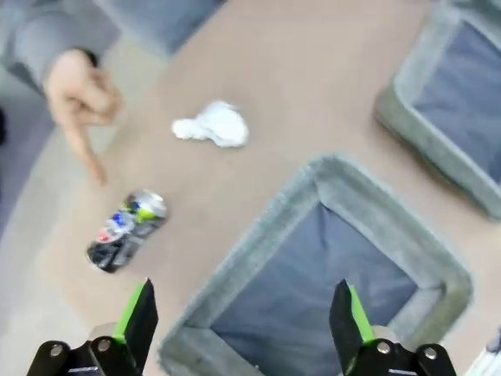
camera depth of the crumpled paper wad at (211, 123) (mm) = 358
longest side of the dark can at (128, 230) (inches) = 4.7
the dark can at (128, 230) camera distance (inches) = 14.4
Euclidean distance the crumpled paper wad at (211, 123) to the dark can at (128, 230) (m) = 0.161
